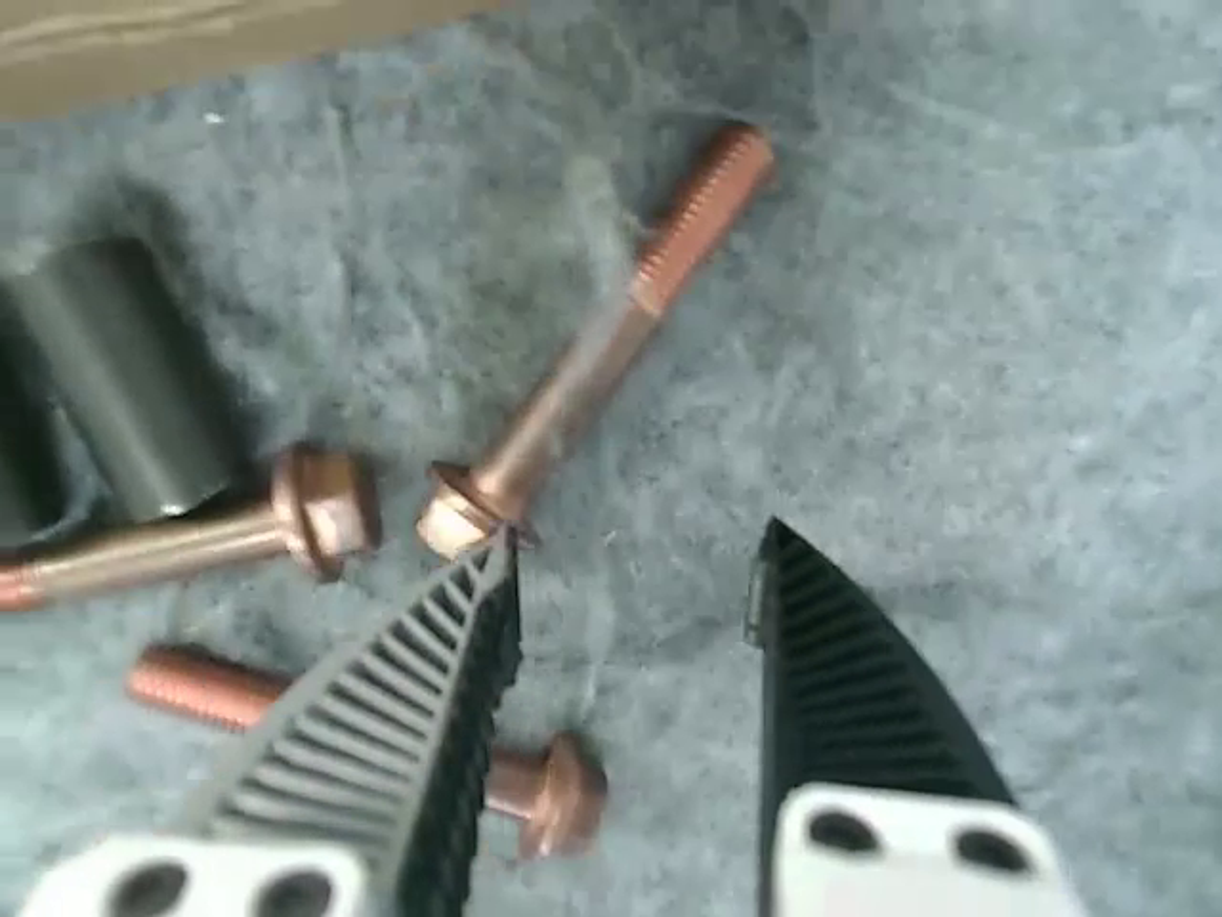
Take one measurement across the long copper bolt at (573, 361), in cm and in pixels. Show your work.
True size ≈ 7.8 cm
Edge pixels: (445, 555), (729, 127)
Size in pixels = √((729 - 445)² + (555 - 127)²) = 514 px
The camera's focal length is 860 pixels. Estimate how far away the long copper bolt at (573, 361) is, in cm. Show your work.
Depth = focal length · true size / size in pixels = 860 · 7.8 / 514 = 13.1 cm
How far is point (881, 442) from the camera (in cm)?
14.6
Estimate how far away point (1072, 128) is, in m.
0.137
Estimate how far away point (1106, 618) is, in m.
0.159
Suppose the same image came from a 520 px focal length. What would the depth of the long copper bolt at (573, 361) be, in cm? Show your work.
Depth = focal length · true size / size in pixels = 520 · 7.8 / 514 = 7.9 cm
